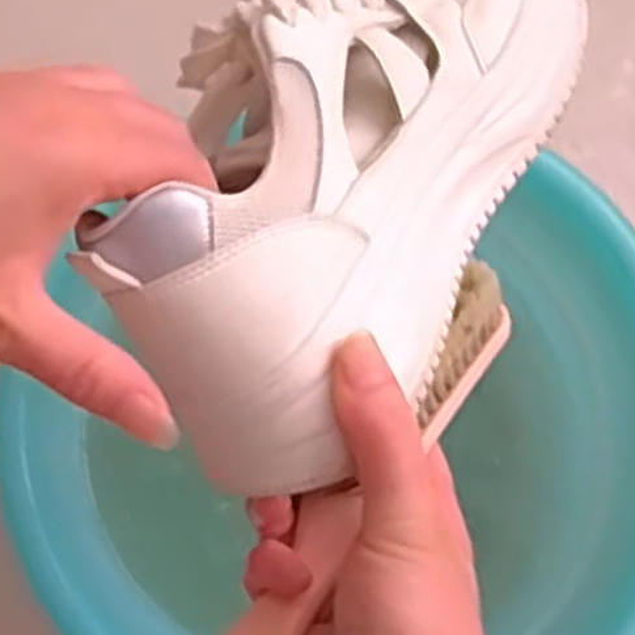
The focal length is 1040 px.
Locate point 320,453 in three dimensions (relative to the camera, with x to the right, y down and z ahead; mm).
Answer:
(0, 40, 316)

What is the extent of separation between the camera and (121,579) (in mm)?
562

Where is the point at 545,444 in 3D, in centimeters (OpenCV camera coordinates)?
(13.6, 7.7, 67.4)

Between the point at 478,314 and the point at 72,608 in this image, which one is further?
the point at 72,608

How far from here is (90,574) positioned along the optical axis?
1.843ft

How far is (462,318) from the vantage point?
0.371m

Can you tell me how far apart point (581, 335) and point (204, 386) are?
1.245 ft

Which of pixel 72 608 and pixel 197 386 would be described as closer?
pixel 197 386

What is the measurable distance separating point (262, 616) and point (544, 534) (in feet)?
1.106

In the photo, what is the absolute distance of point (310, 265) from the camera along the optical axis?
31.4 cm

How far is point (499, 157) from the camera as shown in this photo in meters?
0.382

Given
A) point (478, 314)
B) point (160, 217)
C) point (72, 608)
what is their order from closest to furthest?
1. point (160, 217)
2. point (478, 314)
3. point (72, 608)

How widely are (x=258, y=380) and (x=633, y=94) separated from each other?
1.905ft

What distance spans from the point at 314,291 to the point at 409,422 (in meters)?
0.047

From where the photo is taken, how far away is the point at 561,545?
0.636 meters

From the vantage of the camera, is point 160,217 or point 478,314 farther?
point 478,314

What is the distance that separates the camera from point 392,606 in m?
0.294

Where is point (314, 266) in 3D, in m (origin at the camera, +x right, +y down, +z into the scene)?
(-0.002, -0.016, 0.315)

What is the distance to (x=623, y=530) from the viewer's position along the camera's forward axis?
0.598 meters

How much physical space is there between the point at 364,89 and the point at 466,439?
1.317ft

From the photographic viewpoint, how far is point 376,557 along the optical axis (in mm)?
301

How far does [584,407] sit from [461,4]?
321 mm

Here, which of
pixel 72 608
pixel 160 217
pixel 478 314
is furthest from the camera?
pixel 72 608
